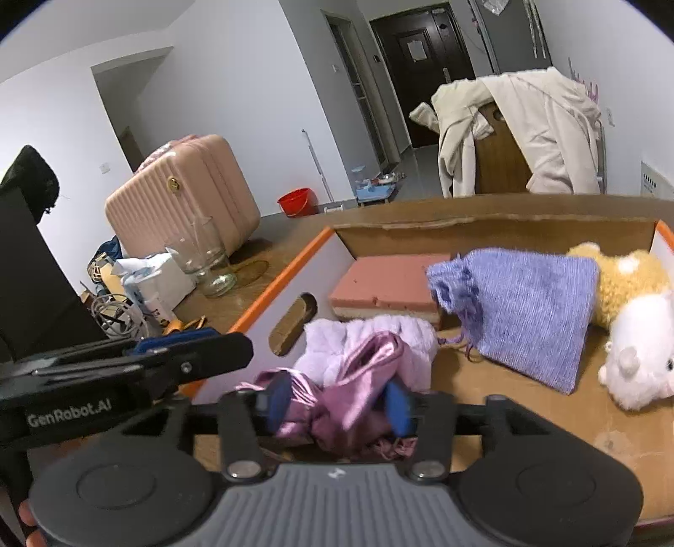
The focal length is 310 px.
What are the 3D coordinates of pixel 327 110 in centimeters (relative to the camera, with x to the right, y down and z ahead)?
(-10.1, -166.7, 234.1)

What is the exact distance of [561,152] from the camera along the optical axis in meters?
0.637

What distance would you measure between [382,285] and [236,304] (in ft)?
0.763

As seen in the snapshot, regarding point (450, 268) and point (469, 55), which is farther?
point (469, 55)

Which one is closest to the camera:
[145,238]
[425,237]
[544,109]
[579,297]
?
[579,297]

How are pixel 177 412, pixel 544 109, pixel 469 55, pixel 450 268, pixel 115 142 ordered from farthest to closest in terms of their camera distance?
pixel 469 55 > pixel 115 142 > pixel 544 109 > pixel 450 268 > pixel 177 412

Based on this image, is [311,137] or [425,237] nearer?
[425,237]

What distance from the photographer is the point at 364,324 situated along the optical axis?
223 mm

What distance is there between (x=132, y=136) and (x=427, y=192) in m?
3.857

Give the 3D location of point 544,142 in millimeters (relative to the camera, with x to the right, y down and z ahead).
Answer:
(587, -461, 660)

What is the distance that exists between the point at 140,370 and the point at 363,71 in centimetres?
419.8

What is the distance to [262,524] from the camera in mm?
40

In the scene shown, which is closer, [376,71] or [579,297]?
[579,297]

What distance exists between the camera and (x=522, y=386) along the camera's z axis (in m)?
0.180

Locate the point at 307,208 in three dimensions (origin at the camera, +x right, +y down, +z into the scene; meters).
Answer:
(-0.293, -0.889, 2.815)

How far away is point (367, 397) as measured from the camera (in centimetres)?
13.8

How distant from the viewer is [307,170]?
2732 millimetres

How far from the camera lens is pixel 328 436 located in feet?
0.503

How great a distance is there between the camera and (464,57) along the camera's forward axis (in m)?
2.964

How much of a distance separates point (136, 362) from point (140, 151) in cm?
458.3

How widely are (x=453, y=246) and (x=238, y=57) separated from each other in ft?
9.997

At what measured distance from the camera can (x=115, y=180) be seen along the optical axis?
2.008 metres

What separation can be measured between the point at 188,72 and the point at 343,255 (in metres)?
3.481
